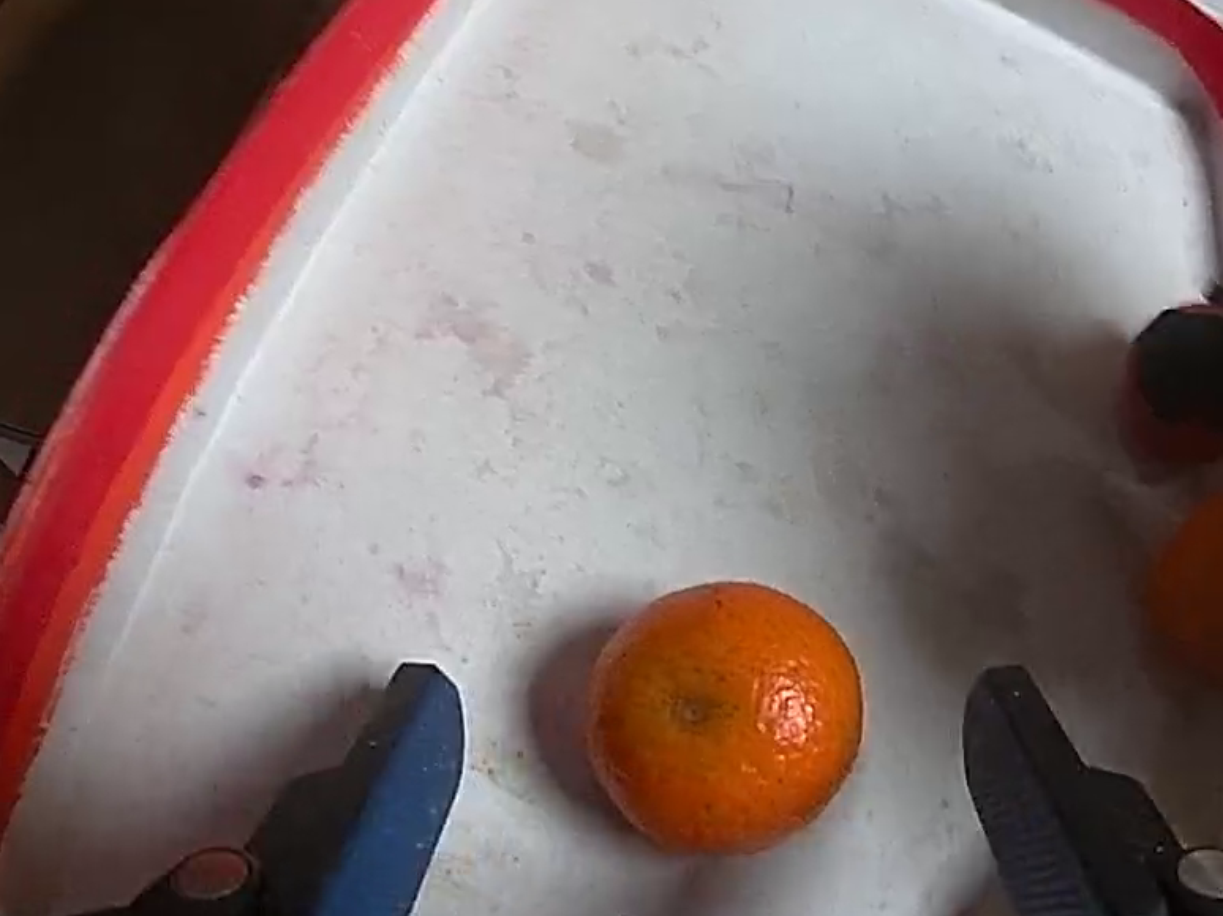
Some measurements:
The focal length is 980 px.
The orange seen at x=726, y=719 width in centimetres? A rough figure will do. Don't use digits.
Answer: Three centimetres.
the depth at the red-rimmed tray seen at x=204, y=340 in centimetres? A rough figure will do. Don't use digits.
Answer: Thirteen centimetres.
